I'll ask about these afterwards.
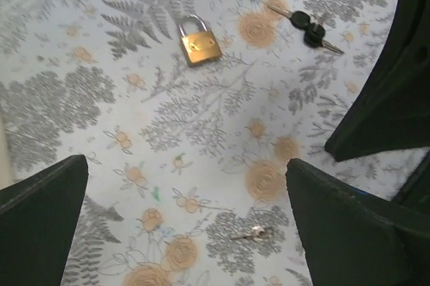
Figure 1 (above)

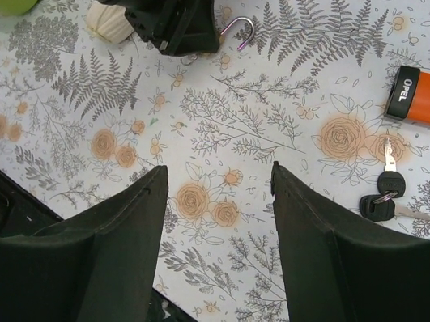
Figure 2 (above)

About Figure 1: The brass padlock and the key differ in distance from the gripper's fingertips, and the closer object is the brass padlock.
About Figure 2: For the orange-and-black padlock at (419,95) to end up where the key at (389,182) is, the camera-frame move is 1.7 centimetres left, 7.5 centimetres down and 1.5 centimetres forward.
